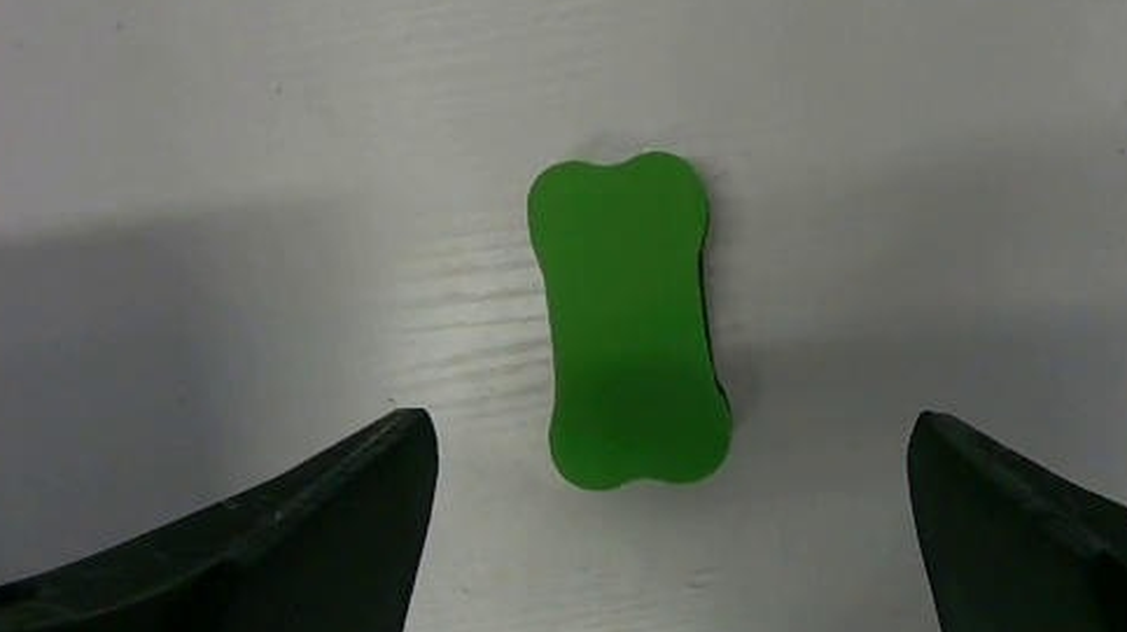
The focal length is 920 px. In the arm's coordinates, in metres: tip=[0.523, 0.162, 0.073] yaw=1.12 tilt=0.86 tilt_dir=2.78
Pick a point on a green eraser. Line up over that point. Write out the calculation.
Green eraser: pixel (624, 322)
Spot straight below the gripper: (678, 388)
Offset right in the picture ~ -0.012 m
Offset up in the picture ~ 0.013 m
Picture right, in the arm's axes = (cos(yaw), sin(yaw)) = (cos(1.12), sin(1.12)) = (0.436, 0.900)
Picture up, in the arm's axes = (-sin(yaw), cos(yaw)) = (-0.900, 0.436)
Move = offset right * picture right + offset up * picture up = -0.012 * (0.436, 0.900) + 0.013 * (-0.900, 0.436) = (-0.017, -0.005) m
Goal = tip + move = (0.523, 0.162) + (-0.017, -0.005) = (0.506, 0.157) m
Distance to move = sqrt((-0.017)**2 + (-0.005)**2) = 0.018 m
Already lined up (within 0.02 m)? 0.018 < 0.02, so yes
